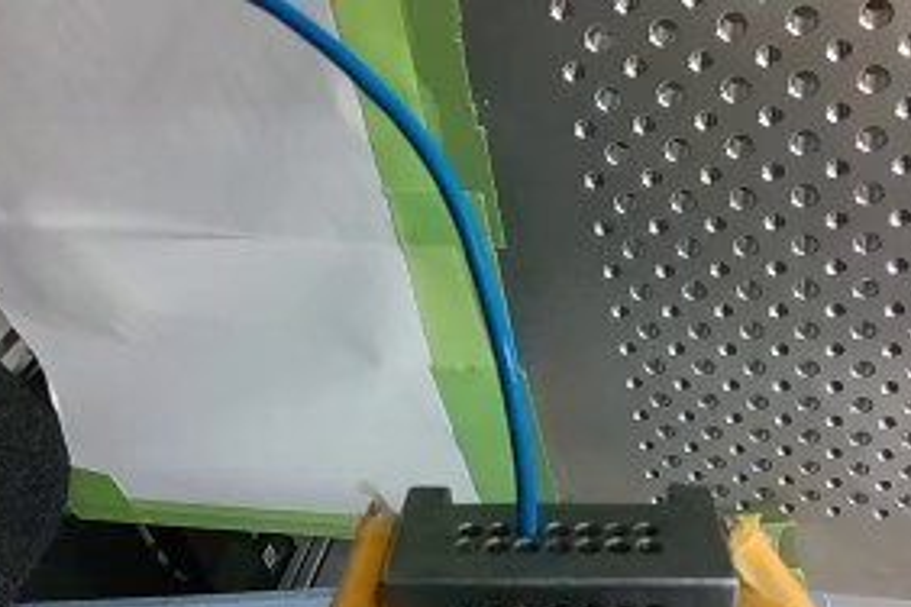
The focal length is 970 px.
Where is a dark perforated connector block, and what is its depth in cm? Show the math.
Location: (615, 586)
Opposite edges: (386, 569), (731, 569)
Apparent size = 731 - 386 = 345 px
Physical size ~ 4.0 cm
Depth = focal length * physical size / apparent size = 970 * 4.0 / 345 = 11.2 cm
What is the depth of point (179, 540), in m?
0.966
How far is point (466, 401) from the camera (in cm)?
44.3
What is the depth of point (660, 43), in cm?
29.6
